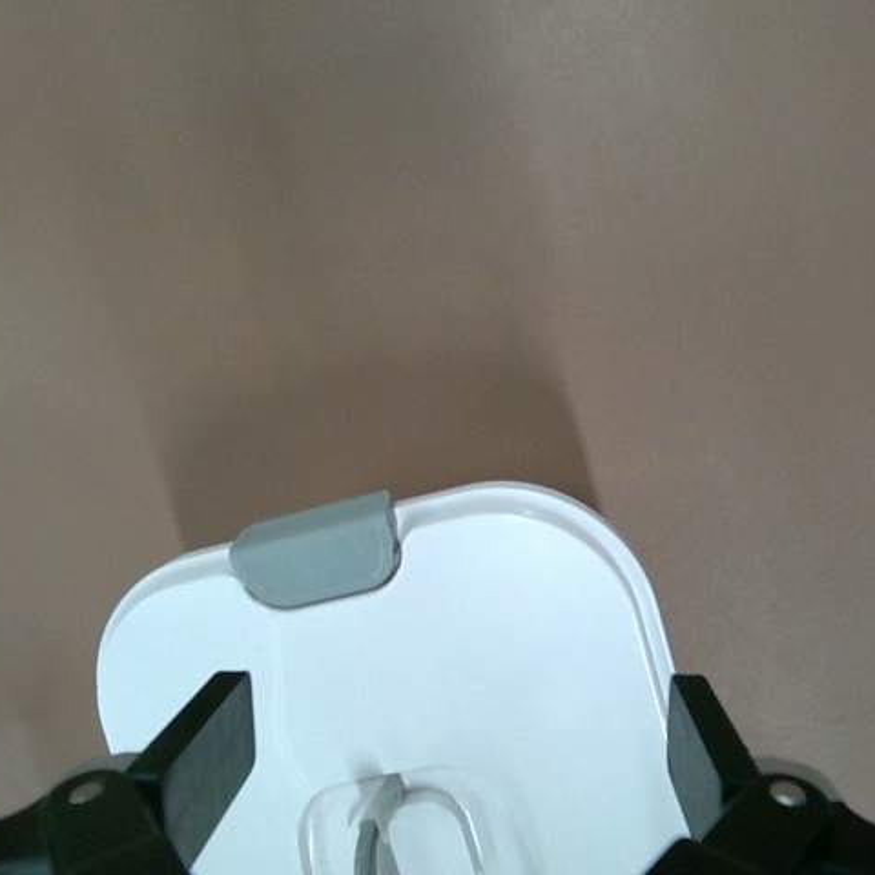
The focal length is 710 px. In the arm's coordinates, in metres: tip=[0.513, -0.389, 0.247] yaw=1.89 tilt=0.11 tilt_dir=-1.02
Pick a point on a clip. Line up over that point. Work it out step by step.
Clip: at (319, 549)
Spot straight below the gripper: (505, 583)
Error right in the picture ≈ -0.068 m
Error up in the picture ≈ 0.013 m
Picture right, in the arm's axes = (cos(yaw), sin(yaw)) = (cos(1.89), sin(1.89)) = (-0.314, 0.949)
Picture up, in the arm's axes = (-sin(yaw), cos(yaw)) = (-0.949, -0.314)
Move = error right × picture right + error up × picture up = -0.068 × (-0.314, 0.949) + 0.013 × (-0.949, -0.314) = (0.009, -0.069) m
Target = tip + move = (0.513, -0.389) + (0.009, -0.069) = (0.522, -0.458) m
Length of the move = √(0.009² + (-0.069)²) = 0.070 m
Lined up before the move (within 0.02 m)? 0.070 ≥ 0.02, so no
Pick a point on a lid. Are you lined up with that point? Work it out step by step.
Lid: at (463, 638)
Spot straight below the gripper: (505, 583)
Error right in the picture ≈ -0.017 m
Error up in the picture ≈ -0.022 m
Picture right, in the arm's axes = (cos(yaw), sin(yaw)) = (cos(1.89), sin(1.89)) = (-0.314, 0.949)
Picture up, in the arm's axes = (-sin(yaw), cos(yaw)) = (-0.949, -0.314)
Move = error right × picture right + error up × picture up = -0.017 × (-0.314, 0.949) + (-0.022) × (-0.949, -0.314) = (0.026, -0.009) m
Target = tip + move = (0.513, -0.389) + (0.026, -0.009) = (0.539, -0.398) m
Length of the move = √(0.026² + (-0.009)²) = 0.028 m
Lined up (within 0.02 m)? 0.028 ≥ 0.02, so no
